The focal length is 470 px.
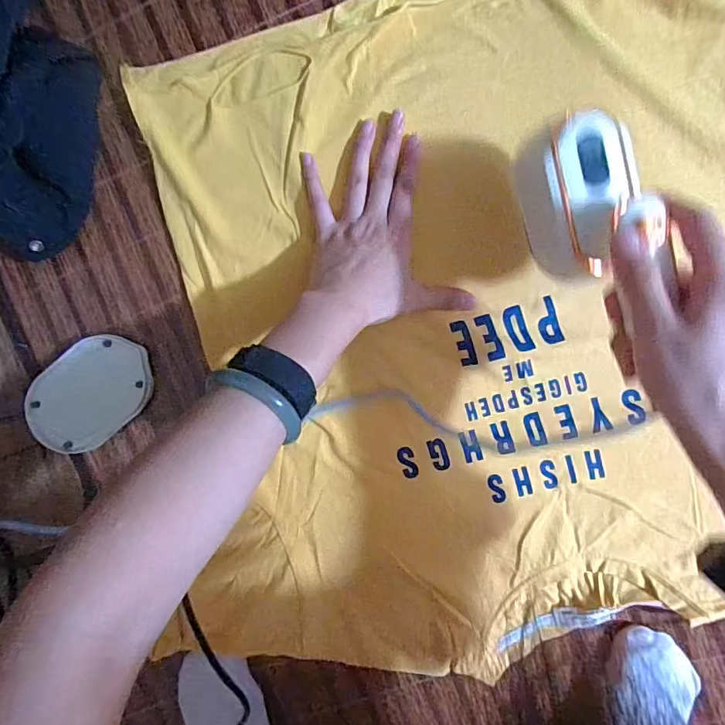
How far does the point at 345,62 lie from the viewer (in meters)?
0.407

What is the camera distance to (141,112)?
1.375 ft

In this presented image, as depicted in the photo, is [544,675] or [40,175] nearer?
[40,175]

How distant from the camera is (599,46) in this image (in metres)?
0.391

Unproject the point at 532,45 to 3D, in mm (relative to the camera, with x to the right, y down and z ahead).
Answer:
(143, -266, 397)

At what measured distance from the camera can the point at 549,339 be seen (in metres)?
0.420

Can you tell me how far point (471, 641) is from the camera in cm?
44.3

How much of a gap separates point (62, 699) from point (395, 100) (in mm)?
448

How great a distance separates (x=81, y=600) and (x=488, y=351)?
1.098 ft

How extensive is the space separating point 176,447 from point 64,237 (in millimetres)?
297

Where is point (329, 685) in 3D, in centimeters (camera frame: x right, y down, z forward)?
(-3.3, 32.3, 47.3)

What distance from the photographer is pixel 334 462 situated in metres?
0.446

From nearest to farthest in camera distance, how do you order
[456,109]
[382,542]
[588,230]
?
[588,230] → [456,109] → [382,542]

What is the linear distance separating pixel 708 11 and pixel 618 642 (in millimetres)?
543

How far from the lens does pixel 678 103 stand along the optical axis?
1.279ft

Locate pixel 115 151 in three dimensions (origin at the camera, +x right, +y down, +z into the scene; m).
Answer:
(-0.226, -0.193, 0.433)

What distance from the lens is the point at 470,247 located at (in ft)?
1.362

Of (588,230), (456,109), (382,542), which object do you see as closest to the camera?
(588,230)

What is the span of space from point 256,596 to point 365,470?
16.6 cm

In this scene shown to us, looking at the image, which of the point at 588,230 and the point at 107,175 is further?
the point at 107,175

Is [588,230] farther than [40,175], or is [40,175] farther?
[40,175]

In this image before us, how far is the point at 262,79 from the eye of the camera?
16.37 inches

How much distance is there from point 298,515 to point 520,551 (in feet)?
0.687
